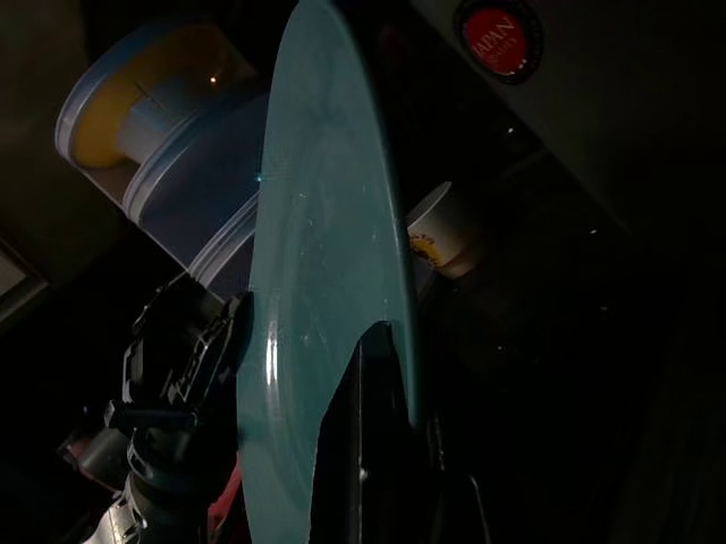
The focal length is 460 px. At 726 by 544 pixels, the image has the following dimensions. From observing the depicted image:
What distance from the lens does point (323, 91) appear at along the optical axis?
14.6 cm

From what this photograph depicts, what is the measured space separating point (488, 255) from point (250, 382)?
33.4cm

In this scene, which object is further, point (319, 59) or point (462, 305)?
point (462, 305)

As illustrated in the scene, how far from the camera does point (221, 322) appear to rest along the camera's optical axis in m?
0.267

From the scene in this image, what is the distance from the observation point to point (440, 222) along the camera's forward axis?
0.518 metres

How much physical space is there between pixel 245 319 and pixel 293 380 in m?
0.078

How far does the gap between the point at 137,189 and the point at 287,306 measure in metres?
0.357

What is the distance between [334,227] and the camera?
153mm

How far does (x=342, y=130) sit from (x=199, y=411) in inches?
7.81

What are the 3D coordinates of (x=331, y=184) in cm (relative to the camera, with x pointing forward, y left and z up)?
(15.4, 1.1, 2.8)

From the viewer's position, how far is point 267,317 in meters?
0.237

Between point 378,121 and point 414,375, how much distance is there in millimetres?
50

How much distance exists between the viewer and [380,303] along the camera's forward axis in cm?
11.7

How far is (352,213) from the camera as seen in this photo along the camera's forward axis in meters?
0.137

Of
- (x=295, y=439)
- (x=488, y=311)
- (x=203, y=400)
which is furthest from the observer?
(x=488, y=311)

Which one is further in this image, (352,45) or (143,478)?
(143,478)

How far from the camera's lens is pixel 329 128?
5.82 inches

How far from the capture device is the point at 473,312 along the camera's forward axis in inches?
19.58

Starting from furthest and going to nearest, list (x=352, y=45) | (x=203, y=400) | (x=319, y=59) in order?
(x=203, y=400) → (x=319, y=59) → (x=352, y=45)

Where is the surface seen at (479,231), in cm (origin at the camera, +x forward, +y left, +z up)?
(51.4, -13.0, 4.0)

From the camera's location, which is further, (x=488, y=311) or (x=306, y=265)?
(x=488, y=311)

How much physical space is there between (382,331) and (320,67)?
9.3cm

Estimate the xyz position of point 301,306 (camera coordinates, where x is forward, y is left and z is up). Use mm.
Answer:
(191, 26, -16)
